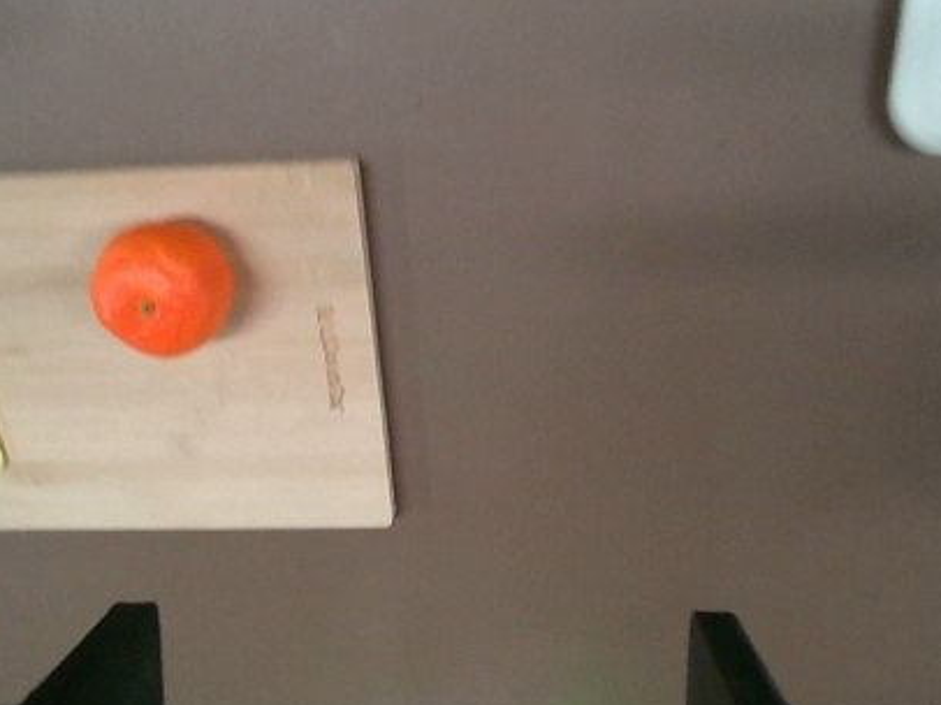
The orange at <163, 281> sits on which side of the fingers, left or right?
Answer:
left
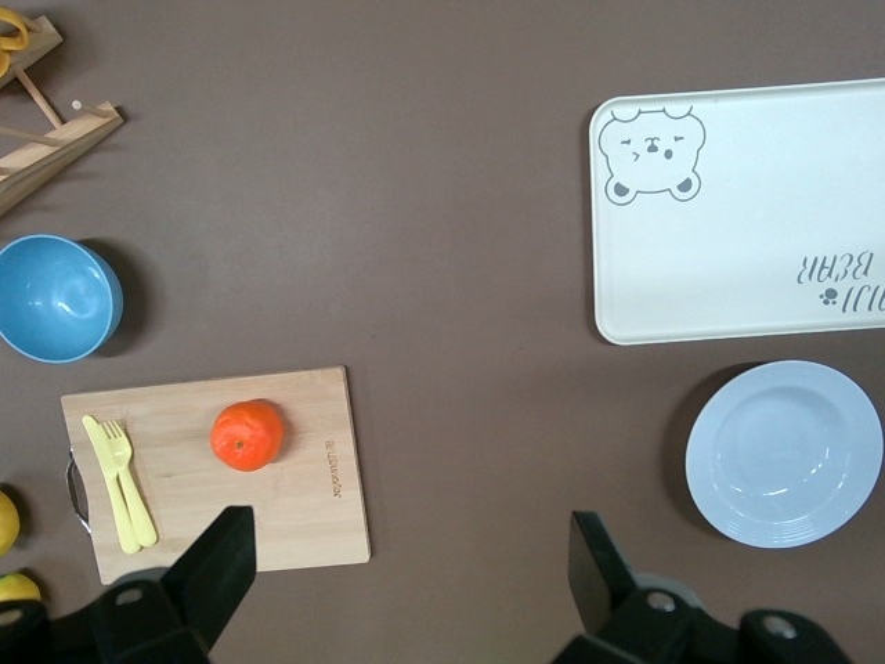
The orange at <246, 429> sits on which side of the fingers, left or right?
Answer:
left
